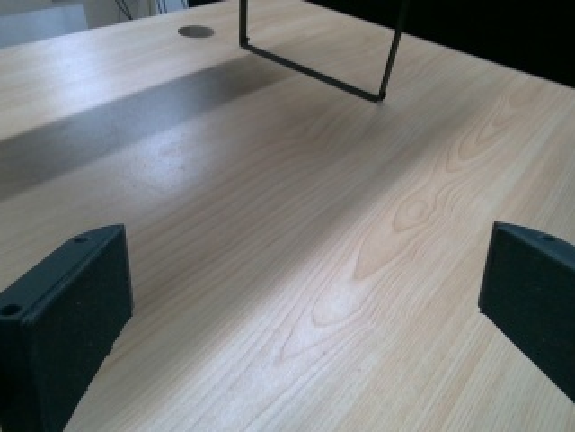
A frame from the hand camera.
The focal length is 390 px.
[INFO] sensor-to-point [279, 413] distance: 18 cm
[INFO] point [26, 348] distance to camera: 6 cm
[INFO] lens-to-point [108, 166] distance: 29 cm
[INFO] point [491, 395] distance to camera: 20 cm
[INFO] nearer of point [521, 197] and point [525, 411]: point [525, 411]
